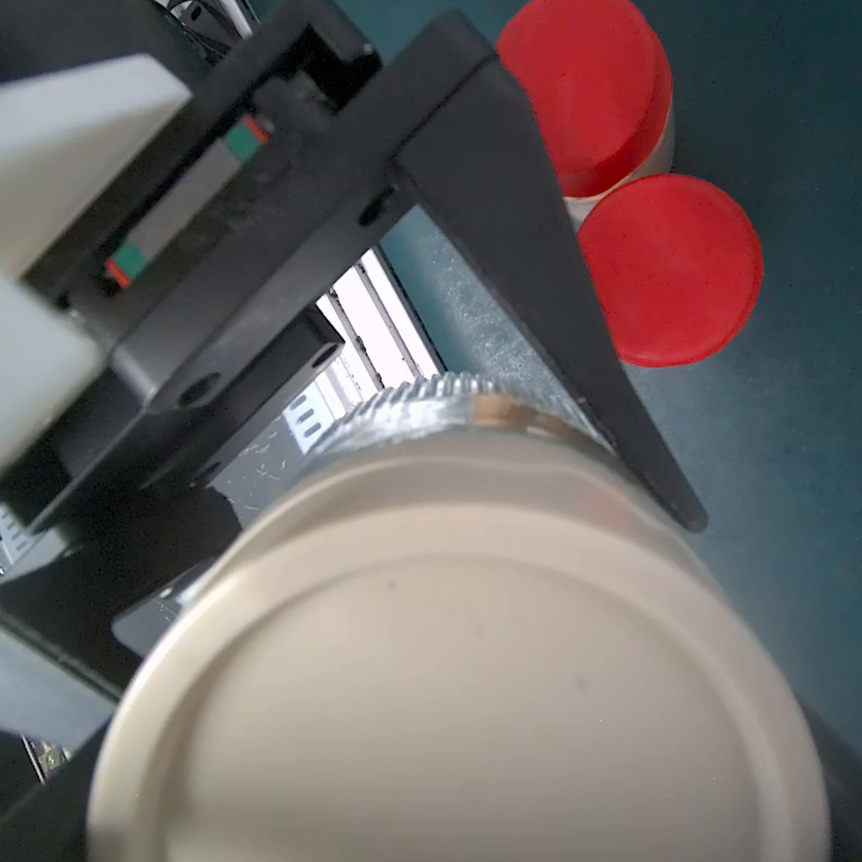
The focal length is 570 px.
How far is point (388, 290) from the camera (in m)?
0.395
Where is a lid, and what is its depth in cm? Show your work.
Position in the image: (666, 238)
Edges: (647, 178), (708, 355)
Size in pixels = √((708 − 647)² + (355 − 178)²) = 187 px
Physical size ≈ 6.3 cm
Distance = focal length × physical size ÷ size in pixels = 570 × 6.3 ÷ 187 = 19.2 cm
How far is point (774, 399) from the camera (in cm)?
31.3
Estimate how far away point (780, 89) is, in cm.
30.2
